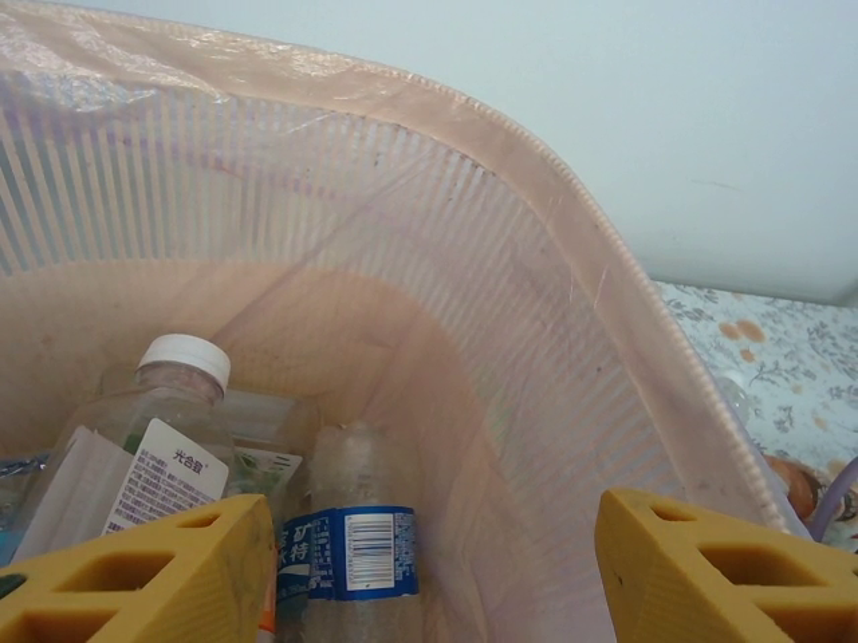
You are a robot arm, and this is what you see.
**Question:** I need the distance from the fingertips to the blue-labelled bottle near column 351, row 549.
a) 190 millimetres
b) 92 millimetres
**Answer:** a

